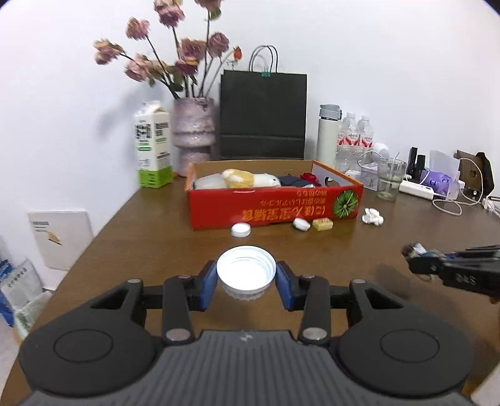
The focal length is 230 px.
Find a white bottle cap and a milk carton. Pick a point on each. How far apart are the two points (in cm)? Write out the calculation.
White bottle cap: at (240, 230), depth ≈ 37.0 cm
Milk carton: at (152, 119), depth ≈ 51.8 cm
Gap across the image ≈ 34.5 cm
Depth gap = 51.8 − 37.0 = 14.8 cm
Distance = √(gap across the image² + depth gap²) = √(34.5² + 14.8²) = 37.5 cm
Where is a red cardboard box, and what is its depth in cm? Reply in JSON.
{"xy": [259, 206], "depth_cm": 38.7}
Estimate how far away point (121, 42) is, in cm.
57.9
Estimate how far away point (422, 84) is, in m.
0.71
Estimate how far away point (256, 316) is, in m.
0.22
